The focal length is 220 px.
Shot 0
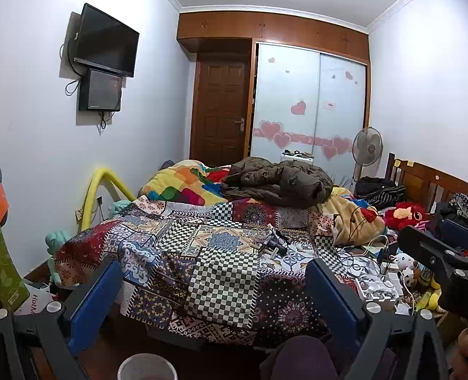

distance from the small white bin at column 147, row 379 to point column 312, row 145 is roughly 2.7m
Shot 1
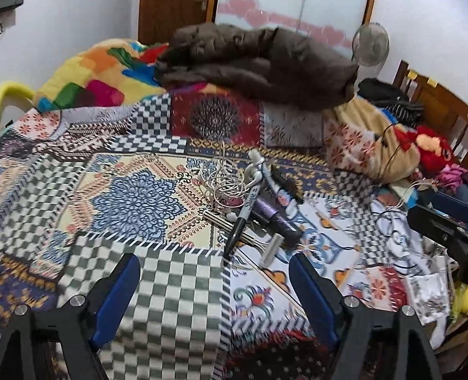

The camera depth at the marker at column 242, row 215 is 0.3m.
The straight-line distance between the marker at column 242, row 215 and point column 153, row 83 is 0.5m.
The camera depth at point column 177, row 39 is 0.5m.
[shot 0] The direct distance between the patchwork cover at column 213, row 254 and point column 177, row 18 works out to 3.0m.
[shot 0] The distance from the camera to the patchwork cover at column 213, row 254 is 0.7m.
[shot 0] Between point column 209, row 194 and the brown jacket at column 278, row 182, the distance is 0.4m.
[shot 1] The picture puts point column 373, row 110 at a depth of 0.6m.
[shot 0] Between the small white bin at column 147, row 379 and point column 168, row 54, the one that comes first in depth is the small white bin at column 147, row 379.
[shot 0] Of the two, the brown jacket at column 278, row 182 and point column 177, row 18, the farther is point column 177, row 18.
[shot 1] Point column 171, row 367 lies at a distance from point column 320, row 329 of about 0.2m.
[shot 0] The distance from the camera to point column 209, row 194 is 1.2m.
